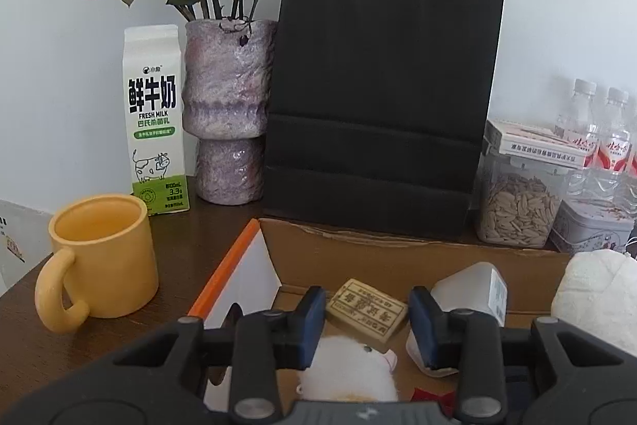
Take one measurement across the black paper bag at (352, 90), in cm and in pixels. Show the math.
Physical size ≈ 25.1 cm
Edges: (270, 80), (488, 108)
Size in pixels = √((488 − 270)² + (108 − 80)²) = 220 px
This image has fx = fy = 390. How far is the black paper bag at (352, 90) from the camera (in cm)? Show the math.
Distance from the camera = focal length × physical size / size in pixels = 390 × 25.1 / 220 = 44.5 cm
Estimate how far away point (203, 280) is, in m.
0.34
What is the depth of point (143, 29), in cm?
37.0
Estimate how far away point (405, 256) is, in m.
0.32
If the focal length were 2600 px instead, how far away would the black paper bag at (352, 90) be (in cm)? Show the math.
Distance from the camera = focal length × physical size / size in pixels = 2600 × 25.1 / 220 = 296.6 cm
